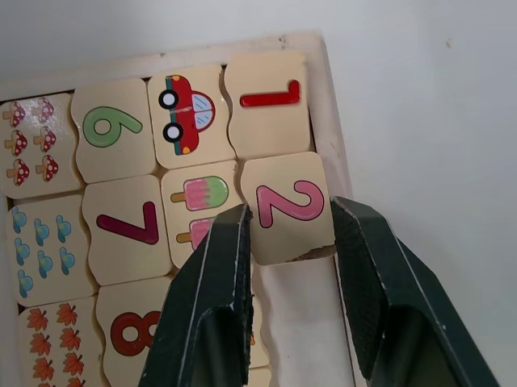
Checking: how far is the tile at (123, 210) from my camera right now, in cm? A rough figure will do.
It's about 11 centimetres away.
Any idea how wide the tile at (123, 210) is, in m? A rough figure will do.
It measures about 0.03 metres.
